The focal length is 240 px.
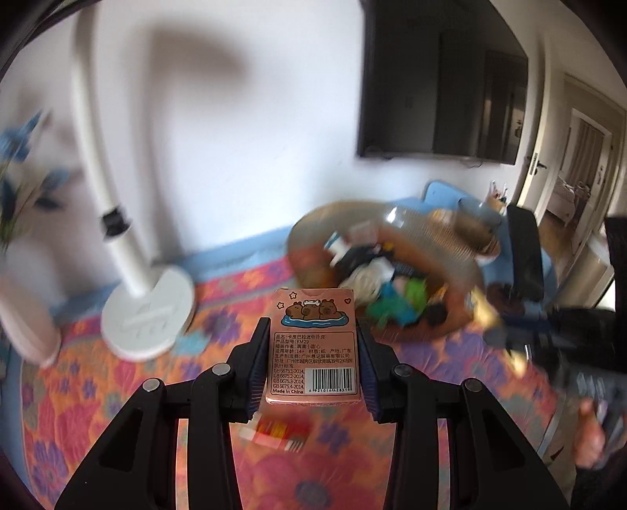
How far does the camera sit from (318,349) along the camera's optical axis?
0.10 metres

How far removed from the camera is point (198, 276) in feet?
1.11

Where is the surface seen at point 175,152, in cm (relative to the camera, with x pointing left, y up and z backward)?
(19.6, 15.9, -28.4)

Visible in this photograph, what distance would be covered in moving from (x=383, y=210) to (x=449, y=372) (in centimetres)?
27.6

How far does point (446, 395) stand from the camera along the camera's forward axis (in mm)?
63

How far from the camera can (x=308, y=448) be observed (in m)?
0.18

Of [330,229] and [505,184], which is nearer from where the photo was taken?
[330,229]

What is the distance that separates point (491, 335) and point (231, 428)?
0.24m

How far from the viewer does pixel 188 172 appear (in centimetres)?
31.4

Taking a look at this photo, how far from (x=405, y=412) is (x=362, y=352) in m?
0.04

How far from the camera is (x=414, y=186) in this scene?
0.60m

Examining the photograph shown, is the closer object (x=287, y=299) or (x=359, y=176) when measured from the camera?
(x=287, y=299)

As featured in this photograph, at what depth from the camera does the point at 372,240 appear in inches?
14.89

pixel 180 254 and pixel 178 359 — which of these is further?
pixel 180 254

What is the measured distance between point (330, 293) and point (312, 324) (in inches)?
0.75

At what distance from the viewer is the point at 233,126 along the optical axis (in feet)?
1.01

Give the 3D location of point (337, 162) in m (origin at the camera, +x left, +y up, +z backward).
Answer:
(-0.053, 0.195, -0.441)
